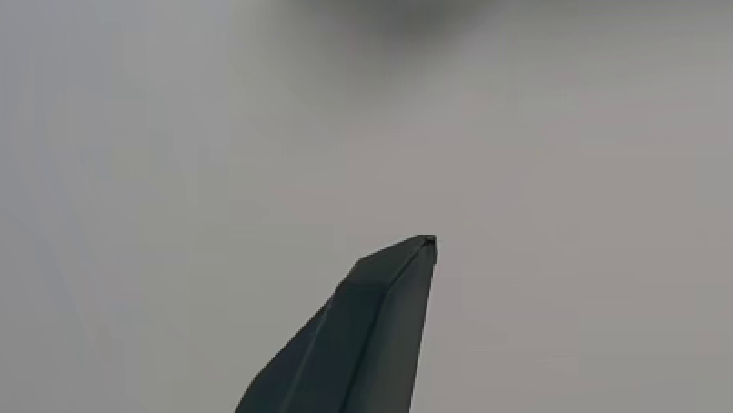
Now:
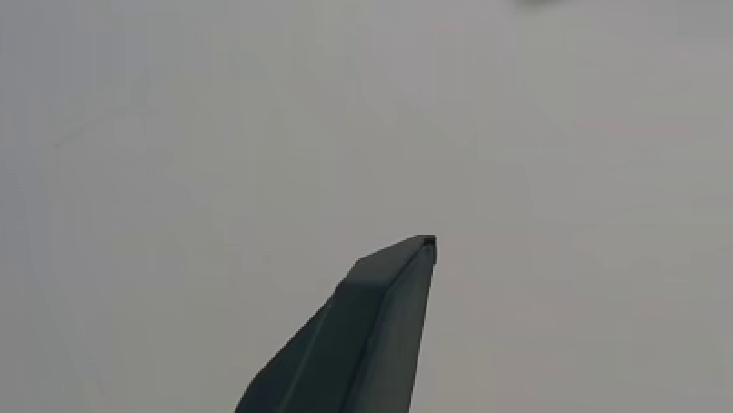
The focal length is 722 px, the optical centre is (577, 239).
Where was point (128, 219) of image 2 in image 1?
[15, 270]
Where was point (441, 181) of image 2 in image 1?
[325, 161]
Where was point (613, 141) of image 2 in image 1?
[484, 84]
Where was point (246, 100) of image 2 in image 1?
[108, 122]
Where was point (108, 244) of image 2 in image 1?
[0, 300]
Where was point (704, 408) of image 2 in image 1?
[612, 319]
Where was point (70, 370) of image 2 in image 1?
out of view
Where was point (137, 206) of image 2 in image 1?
[21, 255]
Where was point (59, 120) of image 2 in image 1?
out of view
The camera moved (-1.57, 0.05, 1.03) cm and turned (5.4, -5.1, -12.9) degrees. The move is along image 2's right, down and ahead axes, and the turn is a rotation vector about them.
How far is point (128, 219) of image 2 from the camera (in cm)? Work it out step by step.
Match in image 1: (15, 270)
Lens distortion: too large to triangulate
Estimated depth ≈ 34.3 cm
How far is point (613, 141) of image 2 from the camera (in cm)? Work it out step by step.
Match in image 1: (484, 84)
Lens distortion: small
With the camera's turn undone = (484, 84) rotated by (-5.4, 5.1, 12.9) degrees = (578, 145)
Shift in x = 578 - 613 = -35 px
Pixels from centre = 578 - 577 = 1 px
Depth = (focal length * move right - pixels from centre * move ahead) / shift = (722 * (-1.57) - 1 * 1.03) / (-35) = (-1133.54 - 1.03) / (-35) = -1134.57 / (-35) = 32.4 cm
